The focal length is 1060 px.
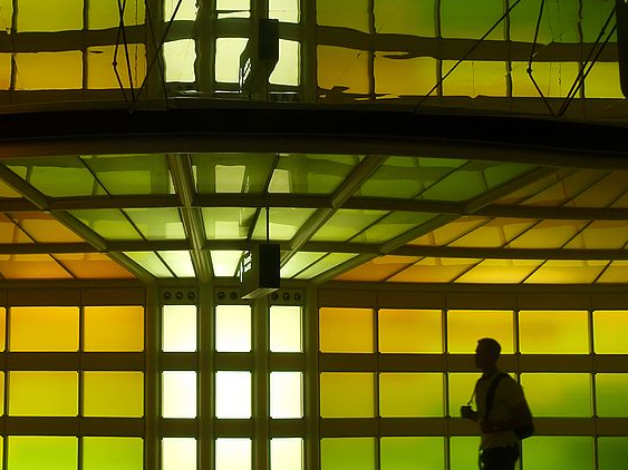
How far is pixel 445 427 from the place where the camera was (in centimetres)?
1770

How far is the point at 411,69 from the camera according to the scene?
39.8 feet

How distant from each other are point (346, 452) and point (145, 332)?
150 inches

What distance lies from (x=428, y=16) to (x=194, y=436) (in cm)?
779

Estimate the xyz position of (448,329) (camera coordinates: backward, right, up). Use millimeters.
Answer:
(-18087, 2282, -1597)

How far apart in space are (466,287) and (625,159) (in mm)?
7964

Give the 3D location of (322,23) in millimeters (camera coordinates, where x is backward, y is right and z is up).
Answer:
(-11605, 95, 2296)

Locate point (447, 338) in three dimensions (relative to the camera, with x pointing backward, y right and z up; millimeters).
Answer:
(-18053, 2259, -1745)

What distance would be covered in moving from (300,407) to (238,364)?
1.26 metres

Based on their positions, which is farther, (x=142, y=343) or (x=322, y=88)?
(x=142, y=343)

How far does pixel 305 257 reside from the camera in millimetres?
14830

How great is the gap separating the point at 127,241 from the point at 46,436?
16.6 ft

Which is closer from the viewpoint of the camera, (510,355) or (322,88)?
(322,88)

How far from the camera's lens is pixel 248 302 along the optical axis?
16.9 meters

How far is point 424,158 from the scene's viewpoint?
9.50m

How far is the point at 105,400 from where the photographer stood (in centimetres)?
1728

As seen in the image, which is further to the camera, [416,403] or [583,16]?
[416,403]

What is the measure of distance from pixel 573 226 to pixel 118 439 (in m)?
7.90

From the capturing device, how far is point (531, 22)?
39.3ft

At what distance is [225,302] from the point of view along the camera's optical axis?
664 inches

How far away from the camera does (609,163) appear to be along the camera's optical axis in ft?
33.4
